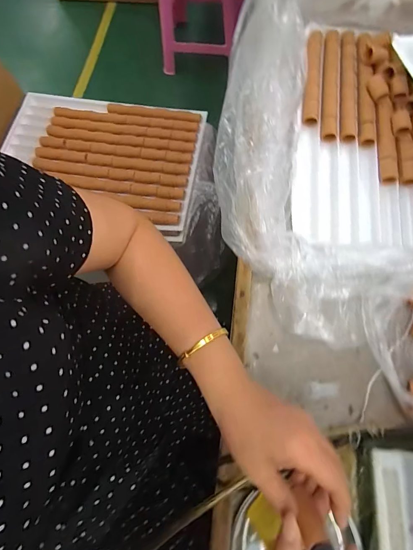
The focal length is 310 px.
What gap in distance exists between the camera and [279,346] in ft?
1.387

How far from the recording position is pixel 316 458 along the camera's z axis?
0.870ft

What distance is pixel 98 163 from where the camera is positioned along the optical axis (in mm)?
690

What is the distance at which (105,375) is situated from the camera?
1.149ft

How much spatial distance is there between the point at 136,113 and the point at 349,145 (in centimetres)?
50.3

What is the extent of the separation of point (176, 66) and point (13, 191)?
144.9 centimetres

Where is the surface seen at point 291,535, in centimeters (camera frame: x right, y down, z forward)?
(6.6, 19.4, 26.8)

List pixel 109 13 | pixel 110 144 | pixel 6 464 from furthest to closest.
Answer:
pixel 109 13 > pixel 110 144 > pixel 6 464

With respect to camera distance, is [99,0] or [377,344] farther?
[99,0]

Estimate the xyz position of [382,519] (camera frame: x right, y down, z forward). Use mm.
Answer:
(172, 231, 333)

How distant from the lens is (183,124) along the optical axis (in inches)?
27.48

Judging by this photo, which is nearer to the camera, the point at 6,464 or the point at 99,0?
the point at 6,464

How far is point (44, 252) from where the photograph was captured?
0.211 metres

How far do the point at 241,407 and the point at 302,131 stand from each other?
0.422m

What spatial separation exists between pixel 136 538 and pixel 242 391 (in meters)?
0.290

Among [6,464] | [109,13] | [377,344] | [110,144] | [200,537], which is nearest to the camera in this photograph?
[6,464]

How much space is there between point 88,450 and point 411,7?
80.4cm

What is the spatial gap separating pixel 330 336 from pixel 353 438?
112mm

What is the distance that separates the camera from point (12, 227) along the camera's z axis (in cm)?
18.8

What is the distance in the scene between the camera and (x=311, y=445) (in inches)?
10.46

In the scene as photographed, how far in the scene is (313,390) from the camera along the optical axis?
400 millimetres

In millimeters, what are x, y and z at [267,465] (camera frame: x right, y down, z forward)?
(50, 148, 274)

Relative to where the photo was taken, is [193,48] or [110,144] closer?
[110,144]
